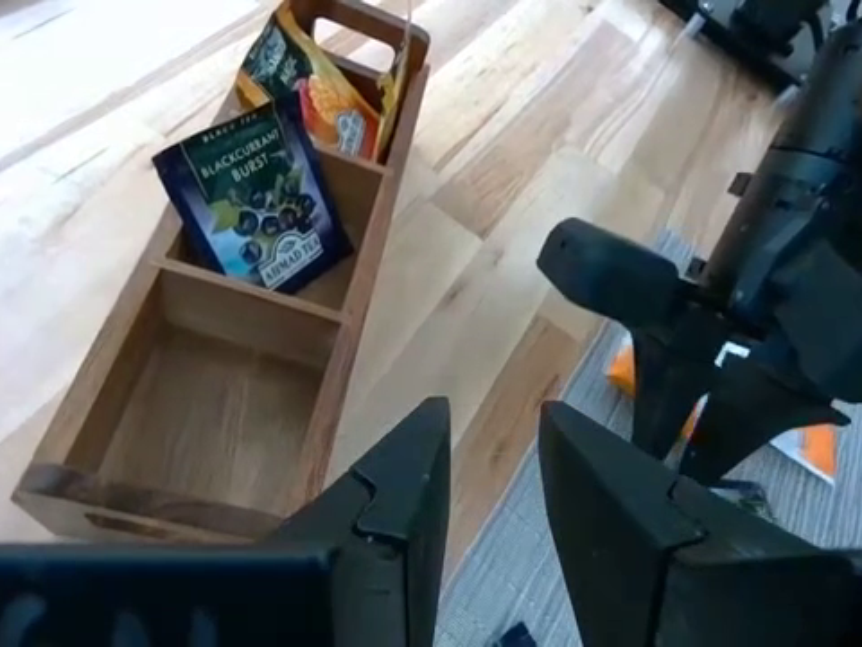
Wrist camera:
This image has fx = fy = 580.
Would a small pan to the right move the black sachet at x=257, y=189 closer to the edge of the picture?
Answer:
yes
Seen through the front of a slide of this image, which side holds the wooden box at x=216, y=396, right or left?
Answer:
left
